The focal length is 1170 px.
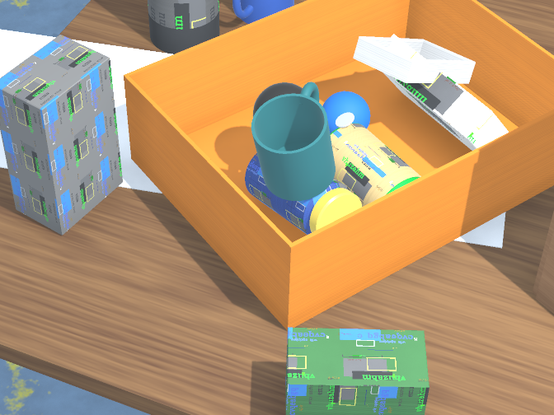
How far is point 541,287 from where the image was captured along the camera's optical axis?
1.17 meters

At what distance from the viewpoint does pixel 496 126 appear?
1.25 meters

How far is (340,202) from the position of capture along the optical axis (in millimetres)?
1154

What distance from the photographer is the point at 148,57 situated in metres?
1.44

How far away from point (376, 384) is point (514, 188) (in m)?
0.34

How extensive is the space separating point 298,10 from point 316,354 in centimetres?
45.9

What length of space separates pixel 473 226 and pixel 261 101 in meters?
0.26

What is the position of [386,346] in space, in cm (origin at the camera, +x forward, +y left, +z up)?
(103.9, -9.7, -12.3)

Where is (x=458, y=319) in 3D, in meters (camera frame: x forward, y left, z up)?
(1.159, -0.180, -0.111)

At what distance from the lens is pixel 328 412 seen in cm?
103.8

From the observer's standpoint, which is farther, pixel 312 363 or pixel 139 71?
pixel 139 71

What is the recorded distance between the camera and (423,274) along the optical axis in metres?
1.20

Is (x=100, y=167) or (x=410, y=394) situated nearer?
(x=410, y=394)

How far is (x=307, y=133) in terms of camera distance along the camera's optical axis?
1.18 meters

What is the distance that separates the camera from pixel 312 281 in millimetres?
1115

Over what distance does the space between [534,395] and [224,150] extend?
44.6 cm
